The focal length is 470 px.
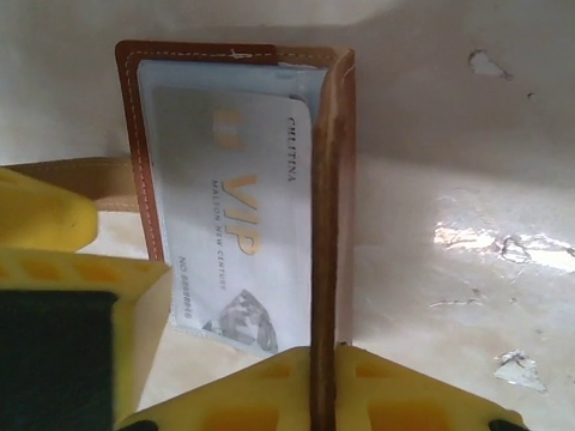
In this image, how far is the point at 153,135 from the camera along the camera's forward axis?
15.3cm

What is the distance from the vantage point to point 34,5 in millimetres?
166

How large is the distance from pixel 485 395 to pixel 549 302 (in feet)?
0.14

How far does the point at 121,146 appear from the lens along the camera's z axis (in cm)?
17.5

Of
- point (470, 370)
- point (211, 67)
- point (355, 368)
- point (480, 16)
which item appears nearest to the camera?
point (355, 368)

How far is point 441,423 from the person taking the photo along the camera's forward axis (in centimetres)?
6.8

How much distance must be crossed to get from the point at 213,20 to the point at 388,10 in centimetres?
5.4

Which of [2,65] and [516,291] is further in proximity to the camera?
[2,65]

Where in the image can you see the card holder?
(333, 200)

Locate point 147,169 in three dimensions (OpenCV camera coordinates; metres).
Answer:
(-0.047, -0.016, 0.163)

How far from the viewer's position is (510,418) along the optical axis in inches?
2.54

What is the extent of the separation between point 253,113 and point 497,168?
7.0 cm

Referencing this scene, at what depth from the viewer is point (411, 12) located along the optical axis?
4.72 inches

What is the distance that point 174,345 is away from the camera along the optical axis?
20.5 cm

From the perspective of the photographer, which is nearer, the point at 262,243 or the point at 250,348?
the point at 262,243

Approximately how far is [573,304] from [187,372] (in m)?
0.15

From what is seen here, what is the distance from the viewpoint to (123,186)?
0.18 meters

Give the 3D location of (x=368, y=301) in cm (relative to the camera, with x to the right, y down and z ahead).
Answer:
(2.8, 2.9, 16.0)
